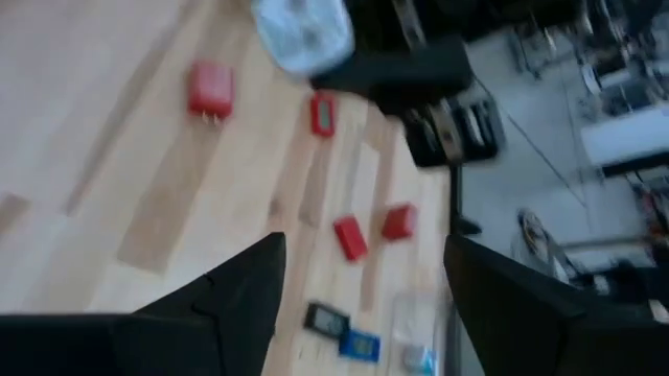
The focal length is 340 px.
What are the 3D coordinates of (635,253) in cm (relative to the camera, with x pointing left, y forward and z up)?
(-288.3, 323.4, -61.0)

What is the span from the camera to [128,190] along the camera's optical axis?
32.5 centimetres

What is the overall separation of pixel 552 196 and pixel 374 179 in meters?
4.314

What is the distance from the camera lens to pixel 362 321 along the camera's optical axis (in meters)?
0.483

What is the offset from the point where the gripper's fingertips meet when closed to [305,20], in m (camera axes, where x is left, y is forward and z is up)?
(0.021, 0.006, 0.077)

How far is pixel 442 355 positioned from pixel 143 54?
24.67 inches

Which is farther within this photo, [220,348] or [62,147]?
[62,147]

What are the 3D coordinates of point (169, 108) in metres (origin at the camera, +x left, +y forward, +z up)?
(0.183, 0.373, 0.091)

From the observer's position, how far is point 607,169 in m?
4.424

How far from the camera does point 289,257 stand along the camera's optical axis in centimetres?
42.9

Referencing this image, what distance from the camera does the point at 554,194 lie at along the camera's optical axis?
409.7cm

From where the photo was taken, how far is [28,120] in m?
0.288

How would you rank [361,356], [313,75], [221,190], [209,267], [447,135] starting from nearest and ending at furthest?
1. [313,75]
2. [447,135]
3. [209,267]
4. [221,190]
5. [361,356]

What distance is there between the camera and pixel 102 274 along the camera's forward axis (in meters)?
0.296

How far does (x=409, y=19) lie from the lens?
7.28 inches

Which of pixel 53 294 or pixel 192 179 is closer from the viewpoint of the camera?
pixel 53 294

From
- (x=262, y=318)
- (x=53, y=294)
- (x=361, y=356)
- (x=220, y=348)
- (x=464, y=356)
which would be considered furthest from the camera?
(x=464, y=356)

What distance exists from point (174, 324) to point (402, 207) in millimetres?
530

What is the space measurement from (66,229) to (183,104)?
173 millimetres

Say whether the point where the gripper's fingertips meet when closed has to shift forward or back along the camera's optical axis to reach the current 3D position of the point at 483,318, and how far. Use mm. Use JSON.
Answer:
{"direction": "back", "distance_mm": 26}

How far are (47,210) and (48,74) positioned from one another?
0.126m

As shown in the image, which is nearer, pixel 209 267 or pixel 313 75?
pixel 313 75

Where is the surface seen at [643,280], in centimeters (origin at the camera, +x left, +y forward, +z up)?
(-254.0, 277.4, -74.7)

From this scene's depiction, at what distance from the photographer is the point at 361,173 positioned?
562mm

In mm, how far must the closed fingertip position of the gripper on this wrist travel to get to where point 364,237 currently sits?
423

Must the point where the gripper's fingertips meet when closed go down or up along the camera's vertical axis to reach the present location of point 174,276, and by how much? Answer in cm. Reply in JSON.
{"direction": "down", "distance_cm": 6.7}

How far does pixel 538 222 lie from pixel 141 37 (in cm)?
397.6
